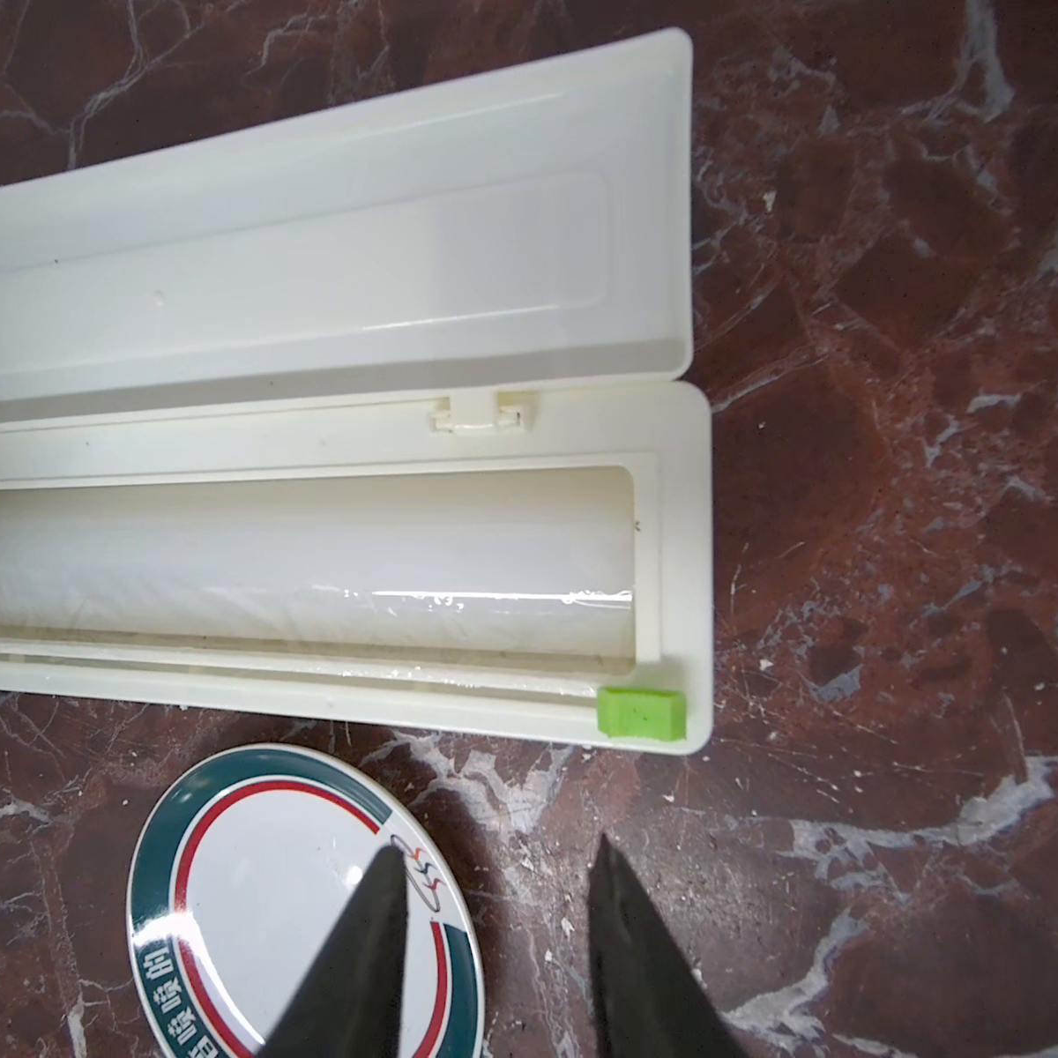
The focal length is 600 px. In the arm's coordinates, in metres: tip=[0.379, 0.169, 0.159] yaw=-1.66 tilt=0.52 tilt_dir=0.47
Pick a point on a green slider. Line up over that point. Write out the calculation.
Green slider: pixel (639, 712)
Spot straight below the gripper: (574, 723)
Gap right in the image ~ 0.017 m
Gap up in the image ~ 0.007 m
Image right, in the arm's axes = (cos(yaw), sin(yaw)) = (cos(-1.66), sin(-1.66)) = (-0.089, -0.996)
Image up, in the arm's axes = (-sin(yaw), cos(yaw)) = (0.996, -0.089)
Move = gap right * image right + gap up * image up = 0.017 * (-0.089, -0.996) + 0.007 * (0.996, -0.089) = (0.005, -0.018) m
Goal = tip + move = (0.379, 0.169) + (0.005, -0.018) = (0.384, 0.151) m
Distance to move = sqrt(0.005**2 + (-0.018)**2) = 0.019 m
Lined up before moving (within 0.02 m)? 0.019 < 0.02, so yes
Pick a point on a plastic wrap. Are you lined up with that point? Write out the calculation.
Plastic wrap: pixel (263, 567)
Spot straight below the gripper: (574, 723)
Gap right in the image ~ -0.105 m
Gap up in the image ~ 0.037 m
Image right, in the arm's axes = (cos(yaw), sin(yaw)) = (cos(-1.66), sin(-1.66)) = (-0.089, -0.996)
Image up, in the arm's axes = (-sin(yaw), cos(yaw)) = (0.996, -0.089)
Move = gap right * image right + gap up * image up = -0.105 * (-0.089, -0.996) + 0.037 * (0.996, -0.089) = (0.046, 0.101) m
Goal = tip + move = (0.379, 0.169) + (0.046, 0.101) = (0.425, 0.270) m
Distance to move = sqrt(0.046**2 + 0.101**2) = 0.111 m
Lined up (within 0.02 m)? 0.111 >= 0.02, so no
